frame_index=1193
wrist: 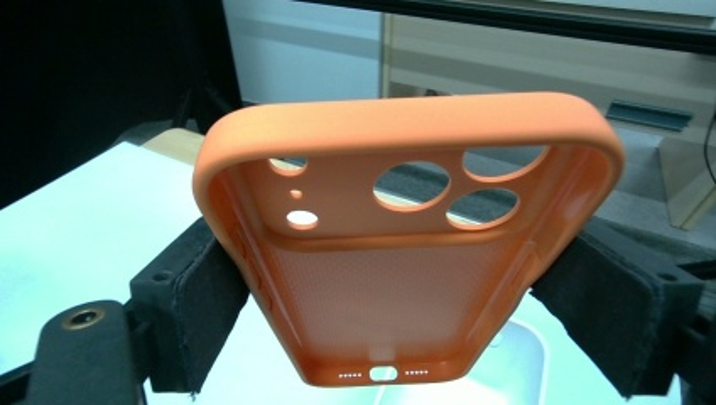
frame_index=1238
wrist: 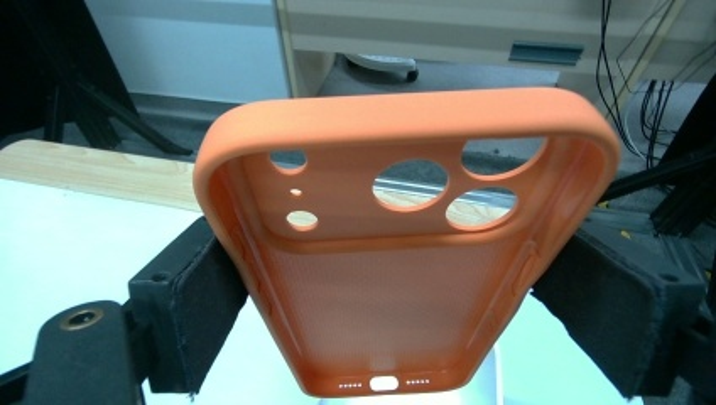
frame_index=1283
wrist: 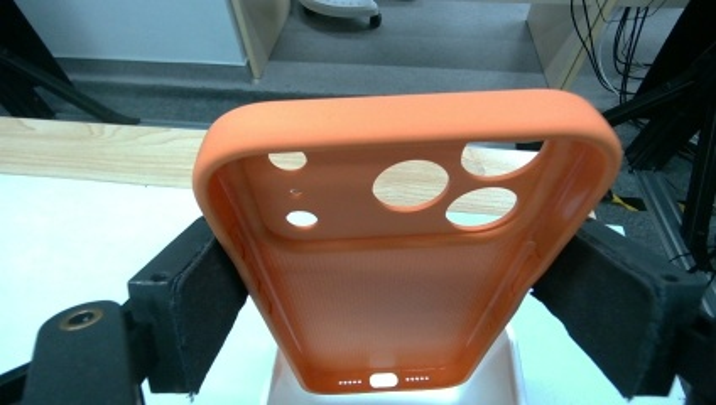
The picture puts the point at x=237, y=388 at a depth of 22.1 cm.
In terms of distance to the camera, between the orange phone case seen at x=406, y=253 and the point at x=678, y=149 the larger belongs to the point at x=678, y=149.
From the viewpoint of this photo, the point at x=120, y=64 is 148.3 cm away.
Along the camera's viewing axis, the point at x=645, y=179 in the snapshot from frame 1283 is 113.0 cm out.
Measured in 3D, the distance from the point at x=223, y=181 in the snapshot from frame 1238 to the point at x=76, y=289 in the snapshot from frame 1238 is 38.7 cm.
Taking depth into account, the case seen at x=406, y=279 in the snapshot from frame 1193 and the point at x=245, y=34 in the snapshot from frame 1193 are 175.8 cm apart.
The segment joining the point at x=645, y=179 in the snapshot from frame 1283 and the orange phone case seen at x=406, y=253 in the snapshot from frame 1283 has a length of 137.0 cm.
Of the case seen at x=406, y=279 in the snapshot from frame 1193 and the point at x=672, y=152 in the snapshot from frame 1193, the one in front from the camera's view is the case seen at x=406, y=279 in the snapshot from frame 1193.
